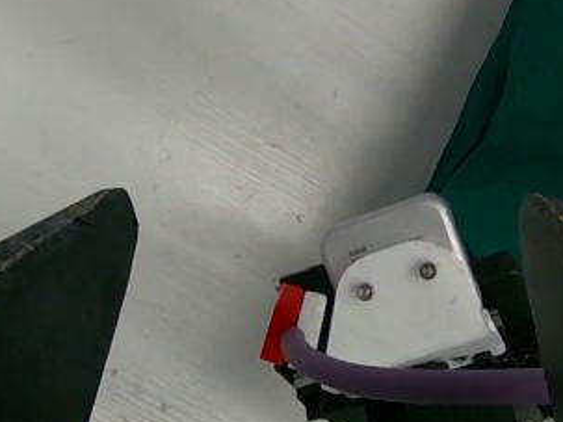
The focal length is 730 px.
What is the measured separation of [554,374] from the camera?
4.96 inches

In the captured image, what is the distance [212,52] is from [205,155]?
0.202 feet

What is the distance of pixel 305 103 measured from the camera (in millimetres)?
451

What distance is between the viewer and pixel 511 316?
254mm

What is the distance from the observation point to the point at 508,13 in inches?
17.21

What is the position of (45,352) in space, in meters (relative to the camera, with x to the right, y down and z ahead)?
(-0.035, 0.021, 0.116)

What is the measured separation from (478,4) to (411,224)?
0.313 m

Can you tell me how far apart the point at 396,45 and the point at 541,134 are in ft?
0.369

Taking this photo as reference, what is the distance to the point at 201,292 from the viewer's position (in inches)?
17.26

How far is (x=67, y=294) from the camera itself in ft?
0.403

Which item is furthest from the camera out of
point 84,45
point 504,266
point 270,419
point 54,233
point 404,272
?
point 270,419

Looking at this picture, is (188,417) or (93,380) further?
(188,417)

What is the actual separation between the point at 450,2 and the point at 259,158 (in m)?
0.170

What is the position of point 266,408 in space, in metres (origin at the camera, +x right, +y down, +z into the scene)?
(-0.008, 0.116, 0.450)

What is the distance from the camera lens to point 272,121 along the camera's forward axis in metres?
0.446

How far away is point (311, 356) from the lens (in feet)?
0.727

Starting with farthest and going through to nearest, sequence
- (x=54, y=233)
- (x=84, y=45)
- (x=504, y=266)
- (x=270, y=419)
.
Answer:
1. (x=270, y=419)
2. (x=84, y=45)
3. (x=504, y=266)
4. (x=54, y=233)

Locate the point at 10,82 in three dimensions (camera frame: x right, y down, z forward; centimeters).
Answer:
(-14.9, -7.1, 41.0)

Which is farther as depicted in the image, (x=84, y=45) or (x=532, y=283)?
(x=84, y=45)

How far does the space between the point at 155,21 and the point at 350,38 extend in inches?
4.79

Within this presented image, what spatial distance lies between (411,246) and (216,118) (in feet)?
0.792

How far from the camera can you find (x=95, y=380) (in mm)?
139

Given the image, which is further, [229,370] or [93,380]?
[229,370]
